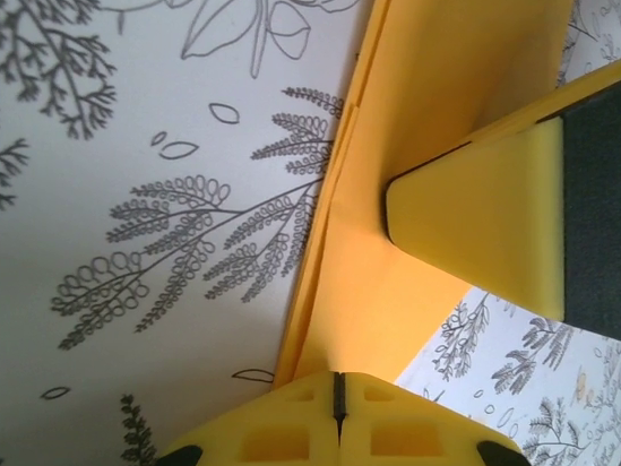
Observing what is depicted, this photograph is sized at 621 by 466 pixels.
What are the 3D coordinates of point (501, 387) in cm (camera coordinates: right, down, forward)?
(6.8, 5.5, 15.3)

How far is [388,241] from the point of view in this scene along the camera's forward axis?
103 mm

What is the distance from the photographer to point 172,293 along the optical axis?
73mm

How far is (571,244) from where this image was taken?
7.2 cm

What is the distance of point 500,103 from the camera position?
127mm

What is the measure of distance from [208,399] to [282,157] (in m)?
0.046

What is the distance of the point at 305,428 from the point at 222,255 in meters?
0.032

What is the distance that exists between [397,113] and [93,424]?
0.274 feet

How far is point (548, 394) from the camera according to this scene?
182mm

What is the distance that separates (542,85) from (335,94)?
0.091m

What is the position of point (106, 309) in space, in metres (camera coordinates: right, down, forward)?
(-0.030, 0.011, 0.067)

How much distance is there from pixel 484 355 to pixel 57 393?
0.123 meters

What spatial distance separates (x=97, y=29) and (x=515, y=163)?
0.219 ft

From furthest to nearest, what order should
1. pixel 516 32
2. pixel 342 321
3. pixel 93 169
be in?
pixel 516 32 > pixel 342 321 > pixel 93 169

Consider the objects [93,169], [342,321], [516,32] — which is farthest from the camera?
[516,32]

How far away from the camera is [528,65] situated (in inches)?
5.30

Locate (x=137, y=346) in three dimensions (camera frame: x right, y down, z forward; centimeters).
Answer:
(-2.7, 1.8, 7.0)

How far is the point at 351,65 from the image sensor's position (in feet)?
0.297

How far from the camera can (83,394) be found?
6.6 cm

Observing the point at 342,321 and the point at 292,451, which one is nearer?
the point at 292,451

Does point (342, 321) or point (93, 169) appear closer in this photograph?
point (93, 169)

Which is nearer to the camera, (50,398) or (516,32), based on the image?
(50,398)

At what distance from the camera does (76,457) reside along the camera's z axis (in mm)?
67
